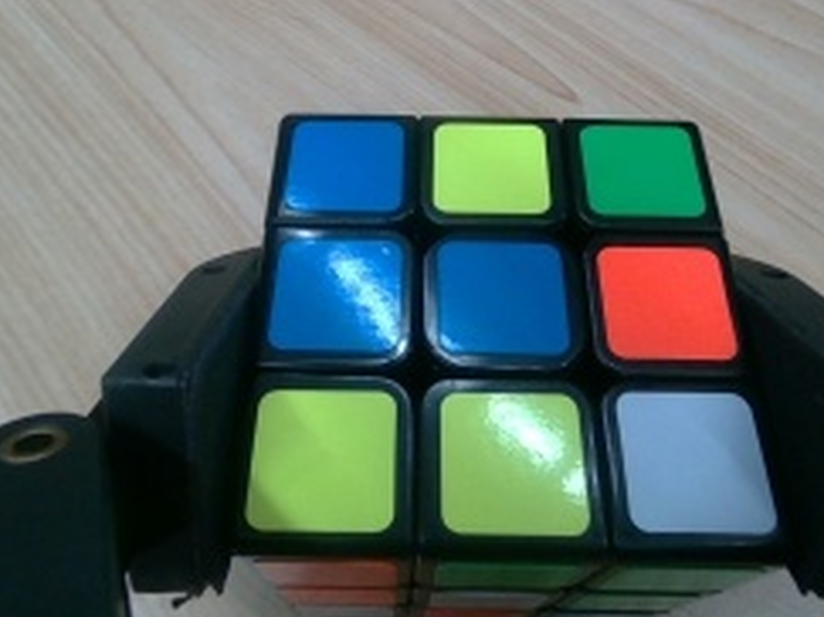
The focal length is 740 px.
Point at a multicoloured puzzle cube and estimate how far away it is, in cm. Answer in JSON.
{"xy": [506, 459], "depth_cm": 6.7}
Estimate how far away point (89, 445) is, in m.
0.063
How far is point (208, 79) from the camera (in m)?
0.183
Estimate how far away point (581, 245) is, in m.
0.081
